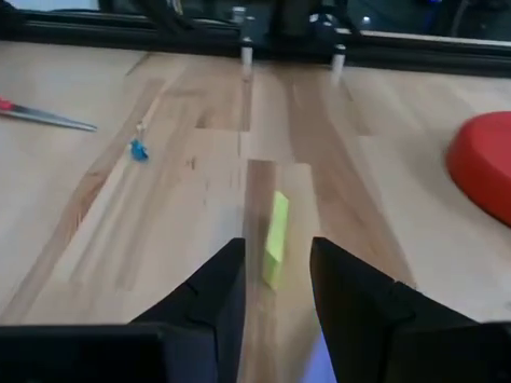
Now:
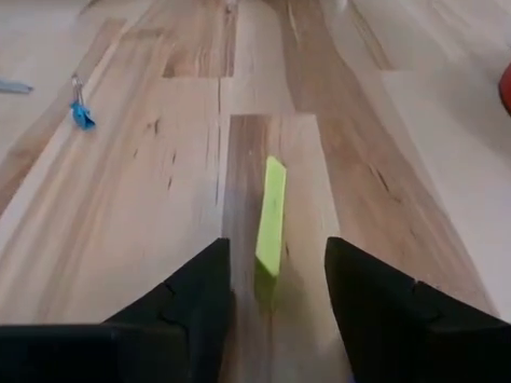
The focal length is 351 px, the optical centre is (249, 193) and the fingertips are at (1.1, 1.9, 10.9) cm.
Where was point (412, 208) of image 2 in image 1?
[374, 233]
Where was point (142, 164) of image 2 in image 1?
[184, 189]
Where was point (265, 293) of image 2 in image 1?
[269, 275]
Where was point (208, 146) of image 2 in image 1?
[231, 180]
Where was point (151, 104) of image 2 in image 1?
[188, 146]
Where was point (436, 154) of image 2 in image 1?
[394, 199]
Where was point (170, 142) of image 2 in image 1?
[204, 176]
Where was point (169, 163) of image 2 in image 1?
[203, 190]
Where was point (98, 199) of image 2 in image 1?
[154, 210]
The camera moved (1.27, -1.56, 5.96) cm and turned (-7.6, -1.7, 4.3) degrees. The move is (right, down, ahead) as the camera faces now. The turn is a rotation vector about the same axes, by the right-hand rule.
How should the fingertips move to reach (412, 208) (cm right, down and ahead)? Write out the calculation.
Match in image 1: (374, 233)
Lens distortion: small
Corrected for the turn = (374, 233) rotated by (7.6, 1.7, -4.3) degrees = (386, 177)
Parallax in y = 177 − 208 = -31 px
Pixels from centre = 177 − 193 = -16 px
Depth = (focal length × move down − pixels from centre × move ahead) / parallax = (351 × (-1.56) − (-16) × 5.96) / (-31) = (-547.56 − (-95.36)) / (-31) = -452.2 / (-31) = 14.6 cm
Right of the camera = (x − centre x) × depth / focal length = (412 − 249) × 14.6 / 351 = 6.8 cm
Down from the camera = (y − centre y) × depth / focal length = (208 − 193) × 14.6 / 351 = 0.6 cm
Offset = (right, down, depth) − fingertips = (6.8, 0.6, 14.6) − (1.1, 1.9, 10.9) = (5.7, -1.3, 3.7) cm
Would the fingertips close on that exact spot? no
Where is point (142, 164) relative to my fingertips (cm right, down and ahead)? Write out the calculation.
Match in image 1: (184, 189)
Lens distortion: small
Corrected for the turn = (184, 189) rotated by (7.6, 1.7, -4.3) degrees = (192, 147)
Parallax in x = 192 − 142 = 50 px
Pixels from centre = 192 − 249 = -57 px
Depth = (focal length × move right − pixels from centre × move ahead) / parallax = (351 × 1.27 − (-57) × 5.96) / 50 = (445.77 − (-339.72)) / 50 = 785.49 / 50 = 15.7 cm
Right of the camera = (x − centre x) × depth / focal length = (142 − 249) × 15.7 / 351 = -4.8 cm
Down from the camera = (y − centre y) × depth / focal length = (164 − 193) × 15.7 / 351 = -1.3 cm
Offset = (right, down, depth) − fingertips = (-4.8, -1.3, 15.7) − (1.1, 1.9, 10.9) = (-5.9, -3.2, 4.8) cm
Would the fingertips close on that exact spot? no
